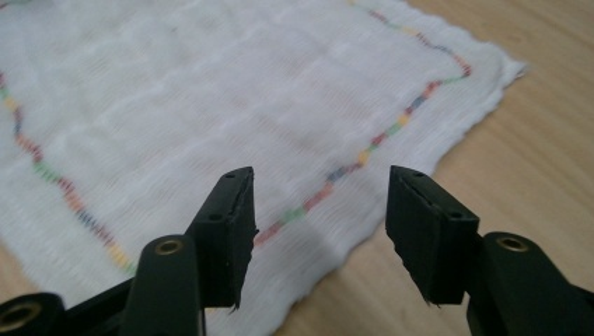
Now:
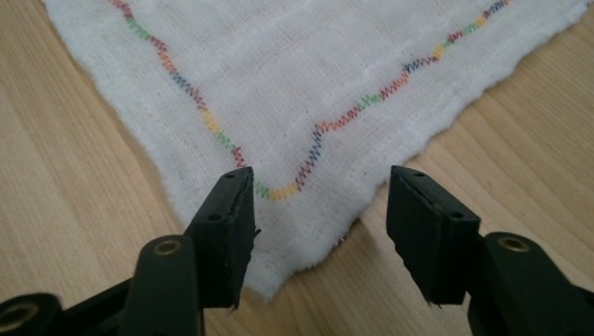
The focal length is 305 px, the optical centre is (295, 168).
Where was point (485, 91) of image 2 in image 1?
hidden
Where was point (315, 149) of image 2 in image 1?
hidden
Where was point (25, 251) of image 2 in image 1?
out of view
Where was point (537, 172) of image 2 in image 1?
hidden
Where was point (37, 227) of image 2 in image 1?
out of view
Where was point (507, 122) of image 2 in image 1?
hidden
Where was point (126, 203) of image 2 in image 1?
out of view
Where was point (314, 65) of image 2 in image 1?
hidden
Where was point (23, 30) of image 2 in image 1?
out of view
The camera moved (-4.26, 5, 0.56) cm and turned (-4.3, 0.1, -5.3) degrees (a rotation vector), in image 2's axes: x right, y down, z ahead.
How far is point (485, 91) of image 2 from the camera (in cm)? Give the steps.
Match in image 1: hidden, so can't triangulate
Estimated depth ≈ 14.8 cm
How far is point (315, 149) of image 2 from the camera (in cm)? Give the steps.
Match in image 1: hidden, so can't triangulate
Estimated depth ≈ 10.9 cm
